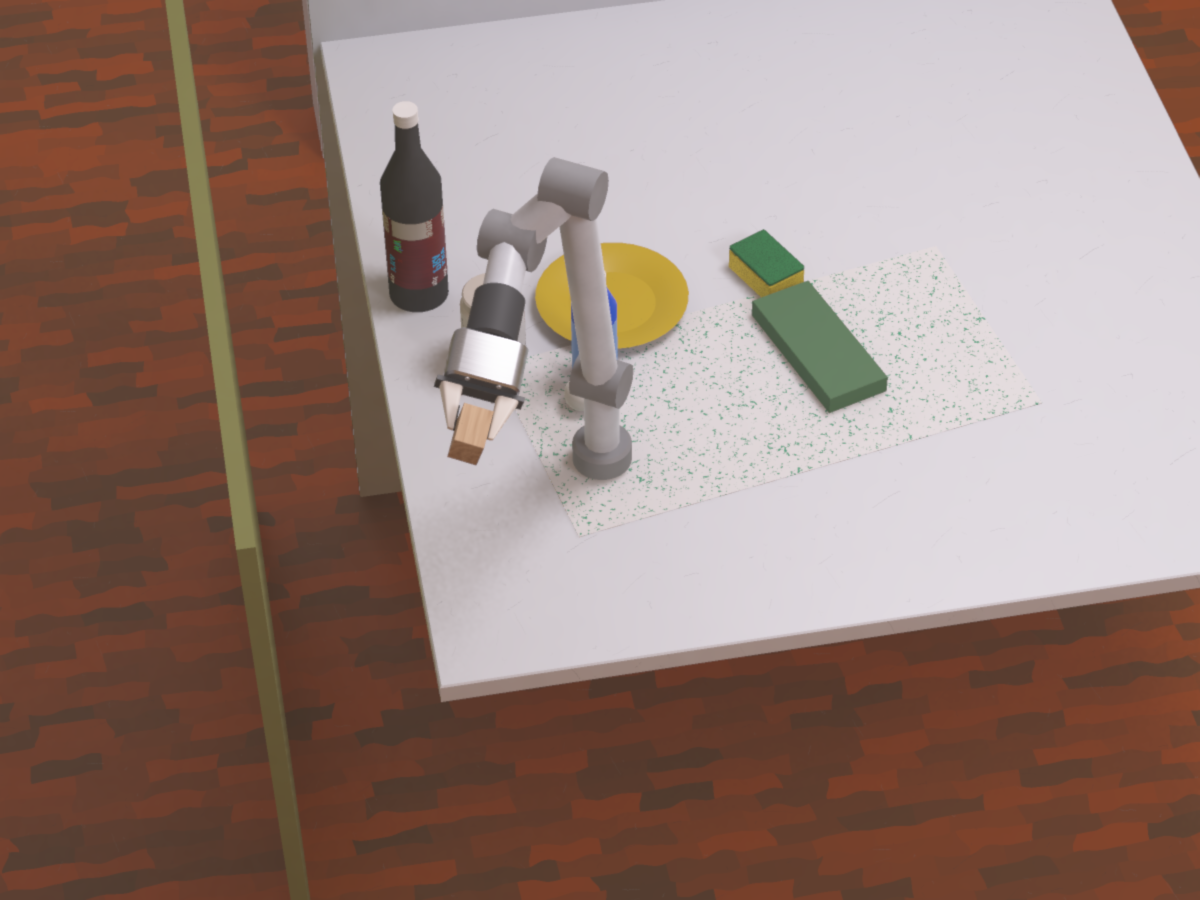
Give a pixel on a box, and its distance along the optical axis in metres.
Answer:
(819, 346), 3.487 metres

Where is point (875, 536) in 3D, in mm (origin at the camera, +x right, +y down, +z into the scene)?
(322, 101, 3311)

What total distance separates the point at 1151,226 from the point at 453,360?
1165mm

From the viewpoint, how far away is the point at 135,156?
205.33 inches

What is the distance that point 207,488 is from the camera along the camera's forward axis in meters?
4.648

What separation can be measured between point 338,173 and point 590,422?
0.955 m

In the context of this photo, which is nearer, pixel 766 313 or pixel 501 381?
pixel 501 381

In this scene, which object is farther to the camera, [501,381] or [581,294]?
[581,294]

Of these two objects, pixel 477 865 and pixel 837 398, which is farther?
pixel 477 865

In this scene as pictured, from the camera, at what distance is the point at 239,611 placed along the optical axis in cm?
446.8

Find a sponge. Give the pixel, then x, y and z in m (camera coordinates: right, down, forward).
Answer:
(765, 264), at (0.209, -0.234, 3.572)

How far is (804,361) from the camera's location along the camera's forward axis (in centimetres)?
347.0

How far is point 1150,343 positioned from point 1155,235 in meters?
0.201

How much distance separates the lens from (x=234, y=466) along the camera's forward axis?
300.2 cm

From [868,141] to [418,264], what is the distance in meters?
0.673

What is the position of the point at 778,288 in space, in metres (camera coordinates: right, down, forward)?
(0.225, -0.203, 3.564)

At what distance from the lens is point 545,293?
3573 millimetres

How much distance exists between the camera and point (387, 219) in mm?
3477

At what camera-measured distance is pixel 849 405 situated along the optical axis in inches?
135.95
